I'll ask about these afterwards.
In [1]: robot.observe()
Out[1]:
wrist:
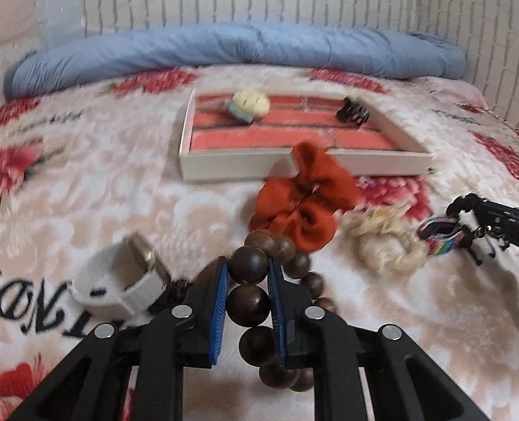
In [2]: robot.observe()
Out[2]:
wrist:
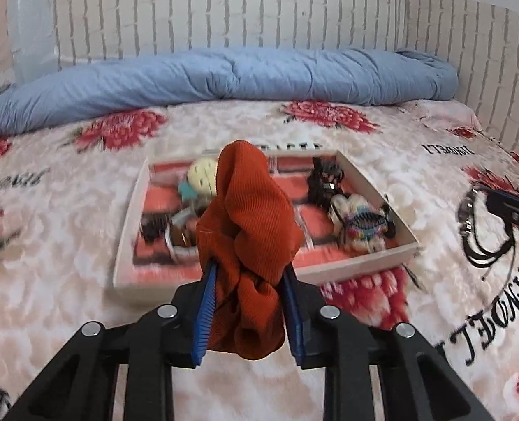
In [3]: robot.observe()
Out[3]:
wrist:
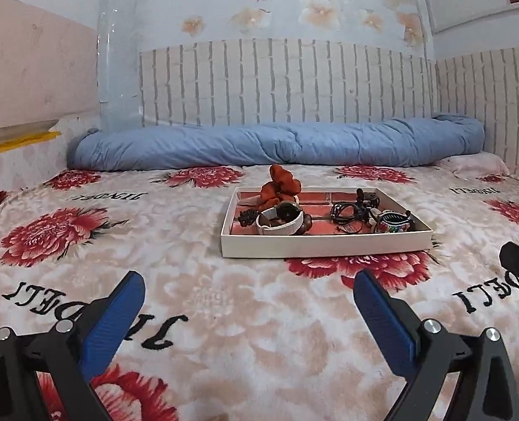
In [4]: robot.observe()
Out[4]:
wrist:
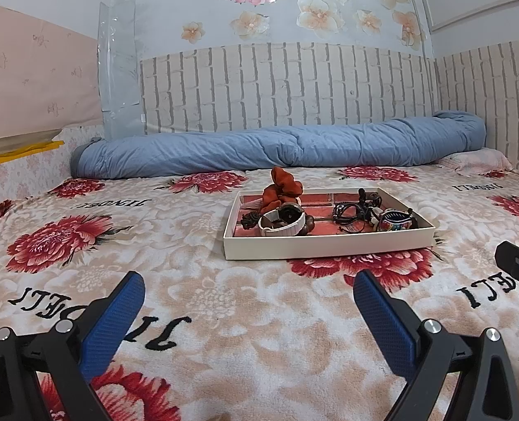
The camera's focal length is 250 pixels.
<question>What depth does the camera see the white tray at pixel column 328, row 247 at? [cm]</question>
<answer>33.8 centimeters.</answer>
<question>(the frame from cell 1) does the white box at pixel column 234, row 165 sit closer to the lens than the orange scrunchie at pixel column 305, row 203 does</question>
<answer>No.</answer>
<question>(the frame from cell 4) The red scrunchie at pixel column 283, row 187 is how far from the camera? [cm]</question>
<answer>44.8 centimeters.</answer>
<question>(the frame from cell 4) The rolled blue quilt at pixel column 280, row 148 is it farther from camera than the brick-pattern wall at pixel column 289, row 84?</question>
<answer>No.</answer>
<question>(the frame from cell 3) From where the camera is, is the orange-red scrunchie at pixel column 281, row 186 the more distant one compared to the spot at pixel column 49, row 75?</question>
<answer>No.</answer>
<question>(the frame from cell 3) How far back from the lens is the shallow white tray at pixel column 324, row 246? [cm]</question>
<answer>33.7 centimeters.</answer>
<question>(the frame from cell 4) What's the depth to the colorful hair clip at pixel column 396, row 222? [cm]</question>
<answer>37.4 centimeters.</answer>
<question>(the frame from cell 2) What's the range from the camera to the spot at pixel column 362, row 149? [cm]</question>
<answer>49.0 centimeters.</answer>
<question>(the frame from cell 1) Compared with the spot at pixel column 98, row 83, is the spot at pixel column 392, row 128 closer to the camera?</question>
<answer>Yes.</answer>
